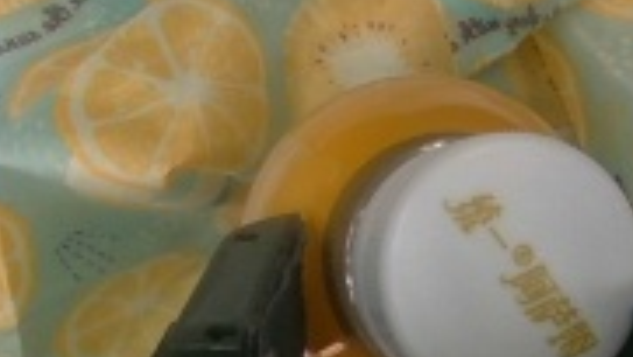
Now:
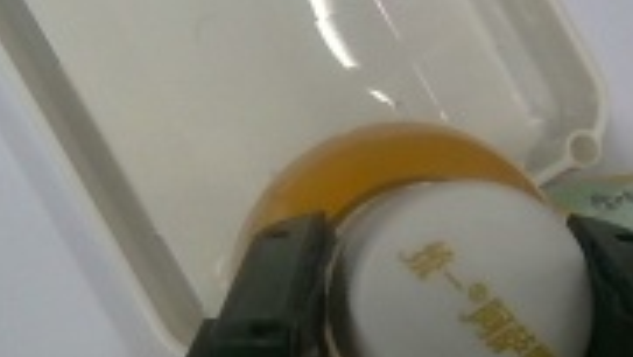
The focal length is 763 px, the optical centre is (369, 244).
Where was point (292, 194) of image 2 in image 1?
moved
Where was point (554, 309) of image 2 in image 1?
moved
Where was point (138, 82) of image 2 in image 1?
out of view
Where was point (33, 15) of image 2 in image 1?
out of view
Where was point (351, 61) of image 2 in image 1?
out of view
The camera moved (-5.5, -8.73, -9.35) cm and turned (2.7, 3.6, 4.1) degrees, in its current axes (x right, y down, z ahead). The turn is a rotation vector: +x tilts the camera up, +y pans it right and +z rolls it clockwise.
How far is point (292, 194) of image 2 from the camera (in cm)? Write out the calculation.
Same point in image 1: it moved, so can't triangulate
Depth by eye: about 13.4 cm
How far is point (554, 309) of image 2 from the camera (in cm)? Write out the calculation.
Same point in image 1: it moved, so can't triangulate
Depth by eye: about 9.3 cm
